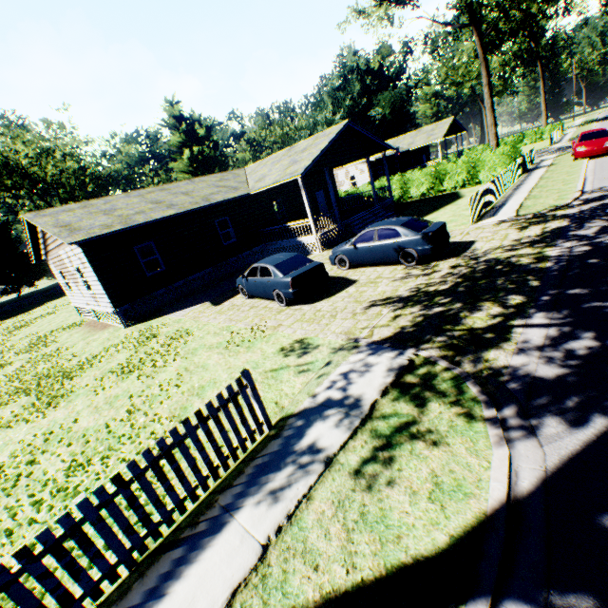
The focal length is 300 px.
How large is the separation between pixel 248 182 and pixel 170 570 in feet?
69.7

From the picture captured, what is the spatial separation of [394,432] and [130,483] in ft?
11.9

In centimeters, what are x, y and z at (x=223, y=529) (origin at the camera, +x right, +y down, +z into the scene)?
(-104, 291, 392)

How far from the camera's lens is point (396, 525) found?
3.37 meters

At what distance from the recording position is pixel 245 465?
4.77 metres

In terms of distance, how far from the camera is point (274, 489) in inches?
167

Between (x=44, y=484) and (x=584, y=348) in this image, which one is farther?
(x=44, y=484)

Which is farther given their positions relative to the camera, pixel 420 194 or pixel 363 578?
pixel 420 194

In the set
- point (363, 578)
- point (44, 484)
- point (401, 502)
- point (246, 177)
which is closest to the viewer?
point (363, 578)

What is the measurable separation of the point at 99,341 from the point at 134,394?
798cm

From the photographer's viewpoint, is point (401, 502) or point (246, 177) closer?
point (401, 502)

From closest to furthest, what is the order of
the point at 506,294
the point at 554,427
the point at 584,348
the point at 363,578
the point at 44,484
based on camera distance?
the point at 363,578
the point at 554,427
the point at 584,348
the point at 44,484
the point at 506,294

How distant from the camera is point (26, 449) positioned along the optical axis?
286 inches

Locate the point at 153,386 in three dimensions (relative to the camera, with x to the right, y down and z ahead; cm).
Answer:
(-420, 229, 848)

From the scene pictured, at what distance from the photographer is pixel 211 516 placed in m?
4.14

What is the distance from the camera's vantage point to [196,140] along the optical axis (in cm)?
5616

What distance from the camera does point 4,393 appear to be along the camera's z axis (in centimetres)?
1155

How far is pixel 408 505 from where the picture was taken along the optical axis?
11.6ft

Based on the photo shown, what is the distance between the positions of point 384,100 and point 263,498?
201 feet

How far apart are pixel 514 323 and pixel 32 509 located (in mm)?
9695

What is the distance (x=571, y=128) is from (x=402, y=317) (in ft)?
212

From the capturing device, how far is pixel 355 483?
397 centimetres

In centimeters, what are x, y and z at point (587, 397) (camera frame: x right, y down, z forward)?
(394, 130, 422)
